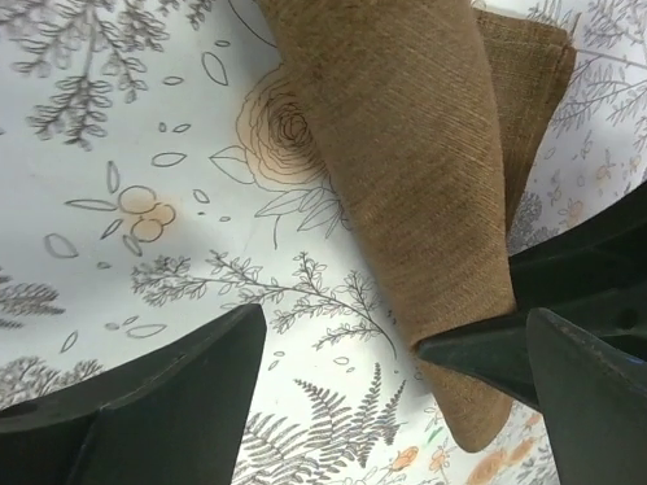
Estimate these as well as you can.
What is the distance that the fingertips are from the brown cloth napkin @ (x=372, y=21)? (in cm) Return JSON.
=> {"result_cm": 8.0}
